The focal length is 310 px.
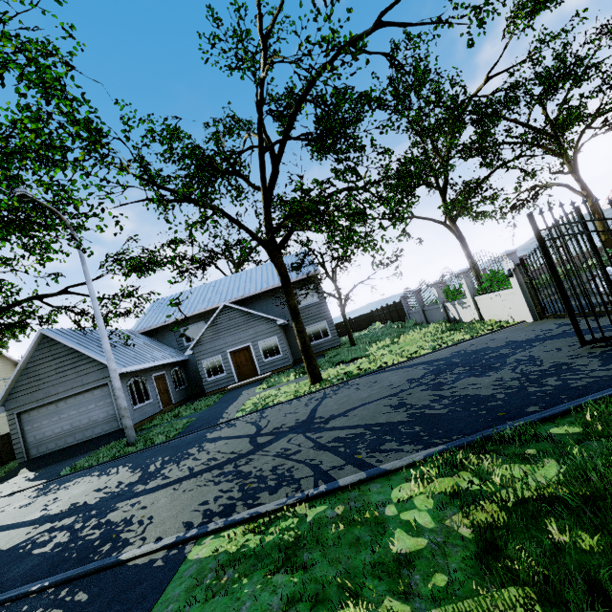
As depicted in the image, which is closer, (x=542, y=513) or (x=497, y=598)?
(x=497, y=598)

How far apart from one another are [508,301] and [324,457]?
10.3 meters

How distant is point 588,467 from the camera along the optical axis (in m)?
2.84

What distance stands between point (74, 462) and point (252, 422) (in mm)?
9182

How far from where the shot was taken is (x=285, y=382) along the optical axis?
15461 mm

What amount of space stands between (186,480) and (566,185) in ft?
105

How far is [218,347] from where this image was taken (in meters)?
20.8

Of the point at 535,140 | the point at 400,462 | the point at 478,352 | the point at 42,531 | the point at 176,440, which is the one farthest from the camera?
the point at 535,140

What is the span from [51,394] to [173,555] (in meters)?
16.7

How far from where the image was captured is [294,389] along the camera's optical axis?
12453 mm

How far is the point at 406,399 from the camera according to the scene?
22.2 ft

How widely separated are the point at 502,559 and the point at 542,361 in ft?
17.6

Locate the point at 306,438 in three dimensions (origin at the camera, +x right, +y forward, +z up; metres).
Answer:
(0.01, 6.41, -2.77)

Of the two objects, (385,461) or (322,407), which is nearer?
(385,461)

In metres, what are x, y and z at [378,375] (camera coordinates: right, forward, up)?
(2.43, 10.30, -2.33)

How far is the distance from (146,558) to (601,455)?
531cm

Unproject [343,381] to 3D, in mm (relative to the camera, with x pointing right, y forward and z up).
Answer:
(1372, 11117, -2727)

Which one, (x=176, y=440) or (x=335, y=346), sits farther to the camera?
(x=335, y=346)

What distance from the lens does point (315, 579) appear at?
2605 mm

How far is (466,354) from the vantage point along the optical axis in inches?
357

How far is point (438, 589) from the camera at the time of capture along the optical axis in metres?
2.16

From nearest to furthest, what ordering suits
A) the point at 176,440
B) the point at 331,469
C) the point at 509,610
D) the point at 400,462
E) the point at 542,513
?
the point at 509,610, the point at 542,513, the point at 400,462, the point at 331,469, the point at 176,440

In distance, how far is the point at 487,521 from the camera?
2.63 metres
